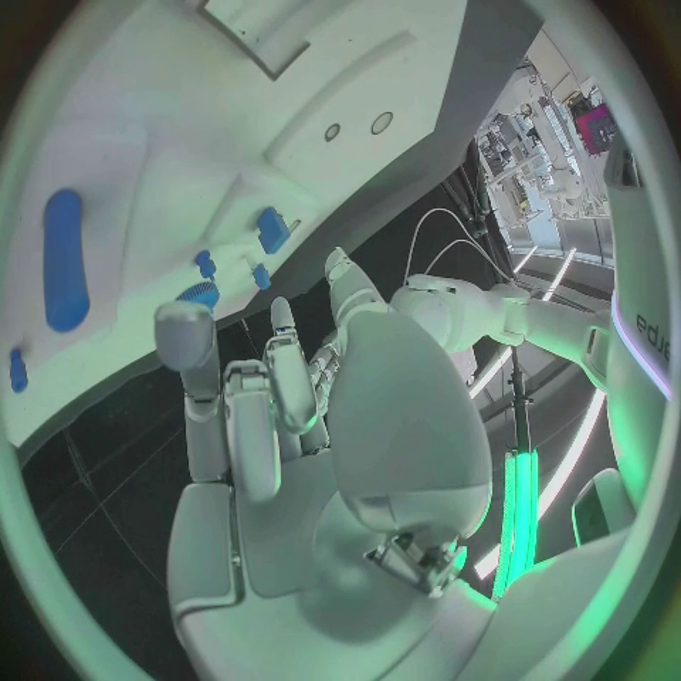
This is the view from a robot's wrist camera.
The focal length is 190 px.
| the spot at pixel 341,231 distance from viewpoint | 36.3 cm |
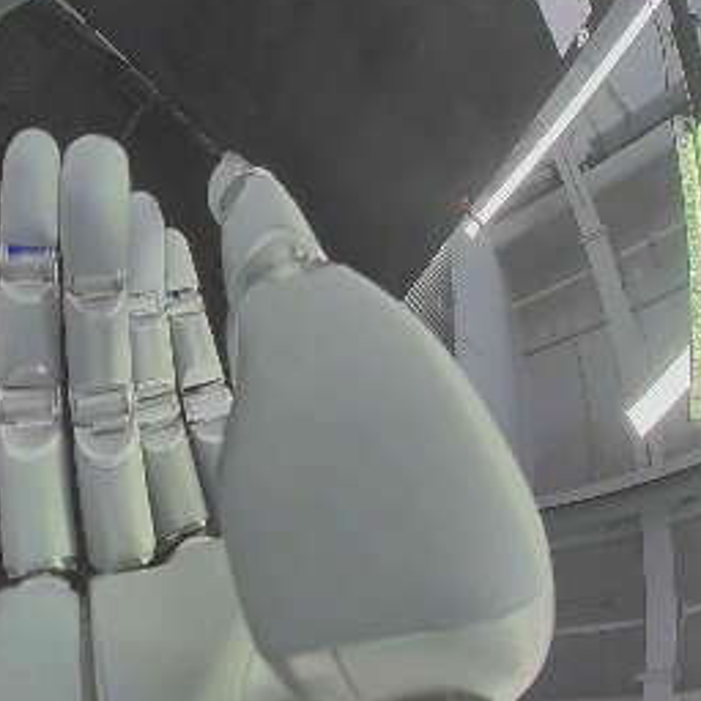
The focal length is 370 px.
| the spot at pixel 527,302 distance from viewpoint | 293.9 cm |
